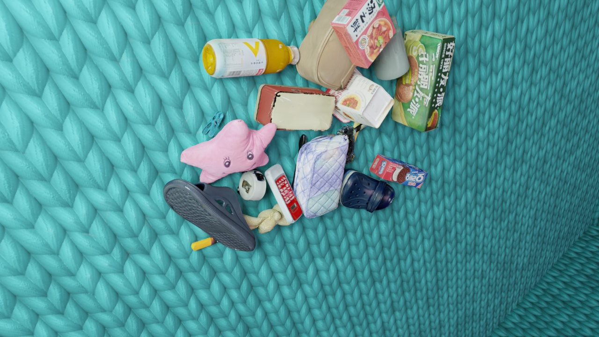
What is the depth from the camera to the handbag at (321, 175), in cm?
103.8
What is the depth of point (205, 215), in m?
0.848
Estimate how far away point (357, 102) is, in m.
0.923
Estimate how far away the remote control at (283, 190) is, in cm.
97.9
